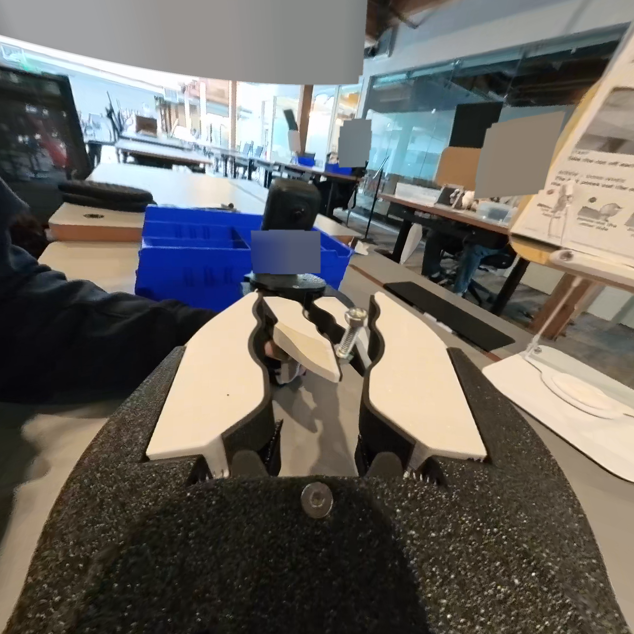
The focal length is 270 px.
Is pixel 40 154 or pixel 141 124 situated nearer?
pixel 40 154

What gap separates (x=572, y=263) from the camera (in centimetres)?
30.5

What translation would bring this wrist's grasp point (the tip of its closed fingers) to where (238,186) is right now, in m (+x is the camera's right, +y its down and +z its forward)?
(-0.417, -0.682, 1.265)

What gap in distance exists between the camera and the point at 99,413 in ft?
0.731

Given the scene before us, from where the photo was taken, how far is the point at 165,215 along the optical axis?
0.451 metres

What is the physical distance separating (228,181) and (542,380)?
1.646 meters

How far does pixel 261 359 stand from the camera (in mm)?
104

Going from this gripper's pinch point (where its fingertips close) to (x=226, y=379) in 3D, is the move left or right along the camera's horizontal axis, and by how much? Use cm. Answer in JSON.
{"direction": "left", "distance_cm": 2.6}

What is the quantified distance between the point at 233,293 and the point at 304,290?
16.6 centimetres

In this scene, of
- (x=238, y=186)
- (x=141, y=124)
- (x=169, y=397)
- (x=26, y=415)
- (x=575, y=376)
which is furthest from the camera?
(x=141, y=124)

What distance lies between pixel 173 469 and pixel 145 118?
5241 mm

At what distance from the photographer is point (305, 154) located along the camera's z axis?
3828 millimetres

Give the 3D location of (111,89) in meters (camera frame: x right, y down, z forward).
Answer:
(-3.101, -3.436, 4.019)

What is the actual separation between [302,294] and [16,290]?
23.6 cm

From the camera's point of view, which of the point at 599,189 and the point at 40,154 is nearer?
the point at 599,189

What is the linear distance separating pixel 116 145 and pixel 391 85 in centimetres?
471.8

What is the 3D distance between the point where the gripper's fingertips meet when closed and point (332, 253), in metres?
0.265

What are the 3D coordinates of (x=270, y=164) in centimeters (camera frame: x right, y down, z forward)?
(-71.6, -234.2, 407.9)

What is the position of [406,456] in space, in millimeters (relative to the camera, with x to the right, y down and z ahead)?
(22, 34, 64)

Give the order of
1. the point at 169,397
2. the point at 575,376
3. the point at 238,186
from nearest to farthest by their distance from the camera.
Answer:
the point at 169,397 < the point at 575,376 < the point at 238,186

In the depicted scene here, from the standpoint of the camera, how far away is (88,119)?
3476 millimetres

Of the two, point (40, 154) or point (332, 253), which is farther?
point (40, 154)

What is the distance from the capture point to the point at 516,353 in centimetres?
43.2

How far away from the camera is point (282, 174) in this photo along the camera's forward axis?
4.164 m

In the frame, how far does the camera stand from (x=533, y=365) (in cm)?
40.1

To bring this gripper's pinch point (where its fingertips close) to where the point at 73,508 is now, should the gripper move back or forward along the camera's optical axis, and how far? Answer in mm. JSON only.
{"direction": "back", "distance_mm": 92}

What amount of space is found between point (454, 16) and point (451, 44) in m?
0.295
